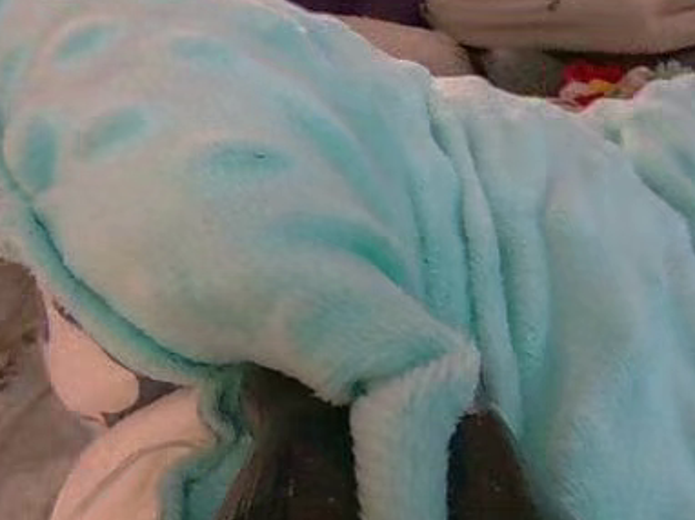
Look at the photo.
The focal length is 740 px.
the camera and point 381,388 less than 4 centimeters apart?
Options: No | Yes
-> No
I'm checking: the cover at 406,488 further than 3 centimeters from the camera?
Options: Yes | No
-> Yes
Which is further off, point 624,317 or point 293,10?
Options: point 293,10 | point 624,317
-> point 293,10
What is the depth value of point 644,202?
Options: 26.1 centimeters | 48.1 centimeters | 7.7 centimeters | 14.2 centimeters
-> 14.2 centimeters
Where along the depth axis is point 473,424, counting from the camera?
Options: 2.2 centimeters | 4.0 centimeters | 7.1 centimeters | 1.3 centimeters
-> 7.1 centimeters
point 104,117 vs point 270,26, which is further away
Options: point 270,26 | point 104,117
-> point 270,26
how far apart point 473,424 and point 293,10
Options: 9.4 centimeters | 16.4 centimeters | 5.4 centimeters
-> 9.4 centimeters
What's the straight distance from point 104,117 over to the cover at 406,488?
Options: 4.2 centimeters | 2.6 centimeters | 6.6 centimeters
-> 6.6 centimeters
